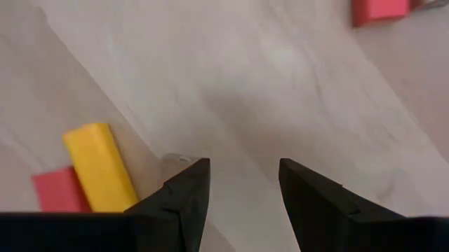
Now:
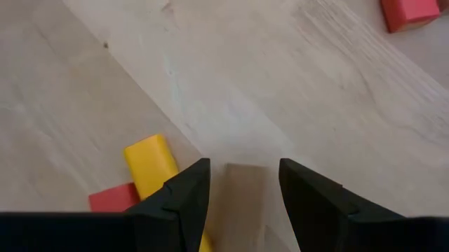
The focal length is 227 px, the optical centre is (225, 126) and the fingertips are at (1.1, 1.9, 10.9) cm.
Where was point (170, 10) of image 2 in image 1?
out of view
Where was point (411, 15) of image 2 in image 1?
[376, 14]
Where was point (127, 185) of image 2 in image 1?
[68, 169]
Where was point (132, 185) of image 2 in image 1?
[73, 169]
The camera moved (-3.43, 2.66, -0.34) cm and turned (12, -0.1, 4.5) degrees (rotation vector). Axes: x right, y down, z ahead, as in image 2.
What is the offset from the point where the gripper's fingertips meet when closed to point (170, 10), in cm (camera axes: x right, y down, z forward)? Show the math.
Same point in image 1: out of view, so can't triangulate
Depth by eye ≈ 15.9 cm
Right of the camera = (x − centre x) × depth ÷ focal length = (170 − 225) × 15.9 ÷ 227 = -3.9 cm
Down from the camera = (y − centre y) × depth ÷ focal length = (10 − 126) × 15.9 ÷ 227 = -8.1 cm
Offset = (right, down, depth) − fingertips = (-3.9, -8.1, 15.9) − (1.1, 1.9, 10.9) = (-5.0, -10.0, 5.0) cm
Between the fingers? no
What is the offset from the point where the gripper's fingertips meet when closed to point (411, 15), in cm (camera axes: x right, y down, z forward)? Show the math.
Same point in image 1: (376, 14)
Lens distortion: small
Corrected for the turn = (376, 14) rotated by (-12, 0.1, -4.5) degrees = (358, 58)
Shift in x = 358 − 411 = -53 px
Pixels from centre = 358 − 225 = 133 px
Depth = (focal length × move right − pixels from centre × move ahead) ÷ shift = (227 × (-3.43) − 133 × (-0.34)) ÷ (-53) = (-778.61 − (-45.22)) ÷ (-53) = -733.39 ÷ (-53) = 13.8 cm
Right of the camera ≈ 11.5 cm
Down from the camera ≈ -6.9 cm
Offset = (right, down, depth) − fingertips = (11.5, -6.9, 13.8) − (1.1, 1.9, 10.9) = (10.4, -8.8, 2.9) cm
Between the fingers? no
